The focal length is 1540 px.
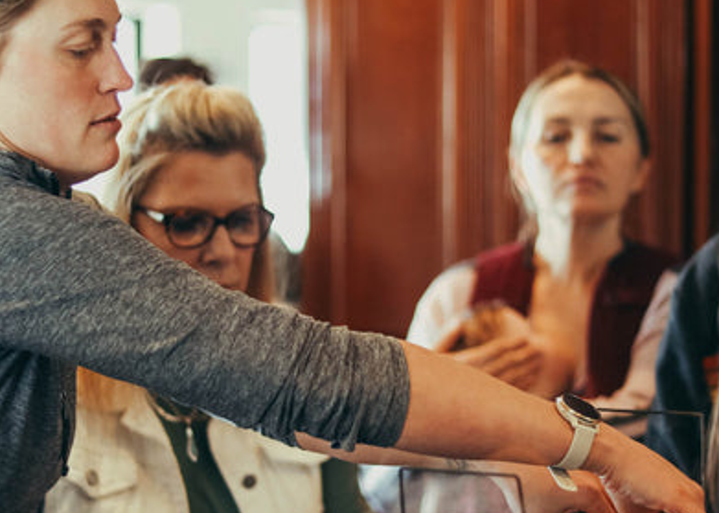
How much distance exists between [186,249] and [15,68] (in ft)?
1.96

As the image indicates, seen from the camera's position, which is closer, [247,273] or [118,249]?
[118,249]

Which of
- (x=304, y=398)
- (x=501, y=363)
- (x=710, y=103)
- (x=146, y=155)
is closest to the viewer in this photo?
(x=304, y=398)

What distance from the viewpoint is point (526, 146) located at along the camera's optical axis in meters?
2.61

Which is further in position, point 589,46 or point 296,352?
point 589,46

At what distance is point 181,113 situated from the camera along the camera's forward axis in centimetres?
189

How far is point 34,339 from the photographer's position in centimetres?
114

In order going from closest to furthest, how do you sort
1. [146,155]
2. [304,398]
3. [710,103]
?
[304,398], [146,155], [710,103]

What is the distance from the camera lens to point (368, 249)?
10.5 feet

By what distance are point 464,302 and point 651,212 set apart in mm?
539

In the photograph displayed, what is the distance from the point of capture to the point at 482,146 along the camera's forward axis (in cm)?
312

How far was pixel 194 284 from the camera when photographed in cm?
114

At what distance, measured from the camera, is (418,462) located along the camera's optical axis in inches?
56.2

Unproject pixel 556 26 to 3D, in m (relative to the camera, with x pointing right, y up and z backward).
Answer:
(0.39, 0.45, -3.05)

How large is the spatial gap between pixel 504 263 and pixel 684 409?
65 cm

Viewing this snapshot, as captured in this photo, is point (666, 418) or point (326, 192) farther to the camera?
point (326, 192)

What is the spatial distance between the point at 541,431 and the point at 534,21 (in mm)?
1992

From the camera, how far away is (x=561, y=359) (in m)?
2.45

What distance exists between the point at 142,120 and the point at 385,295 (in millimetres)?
1336

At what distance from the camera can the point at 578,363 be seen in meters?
2.52

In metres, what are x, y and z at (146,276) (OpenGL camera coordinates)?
(-0.16, -0.02, -1.13)

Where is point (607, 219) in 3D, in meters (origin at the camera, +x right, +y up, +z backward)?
(0.42, 0.06, -2.58)

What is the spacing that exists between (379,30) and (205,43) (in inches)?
35.6
